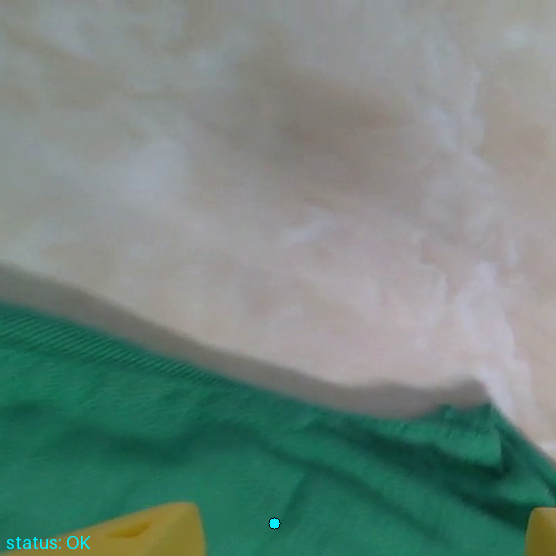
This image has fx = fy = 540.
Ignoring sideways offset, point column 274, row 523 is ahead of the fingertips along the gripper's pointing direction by 5.4 cm.
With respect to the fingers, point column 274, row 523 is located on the left.
